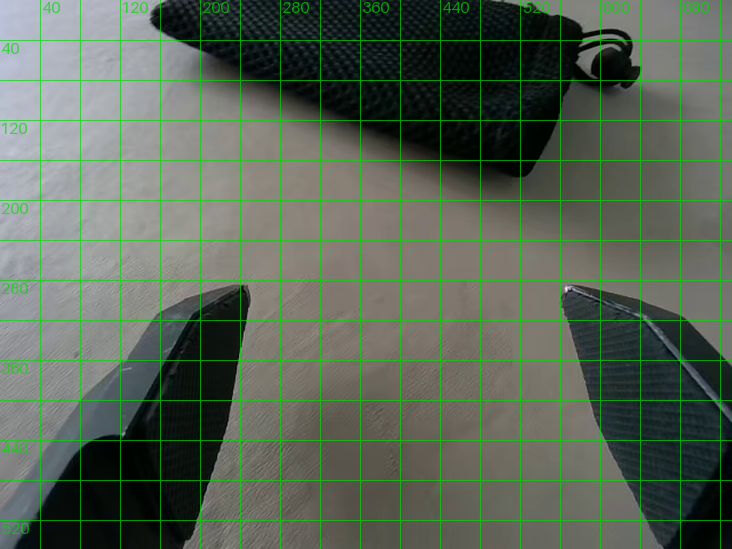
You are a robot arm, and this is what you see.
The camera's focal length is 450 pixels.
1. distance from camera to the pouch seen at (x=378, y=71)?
0.166 m
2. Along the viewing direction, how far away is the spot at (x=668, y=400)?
0.065 m
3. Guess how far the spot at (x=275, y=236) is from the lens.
0.141 m
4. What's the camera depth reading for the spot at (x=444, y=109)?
0.158 m
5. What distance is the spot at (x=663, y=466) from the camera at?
0.067 m
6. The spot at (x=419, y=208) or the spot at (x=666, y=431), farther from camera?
the spot at (x=419, y=208)
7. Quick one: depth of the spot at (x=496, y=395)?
0.124 m
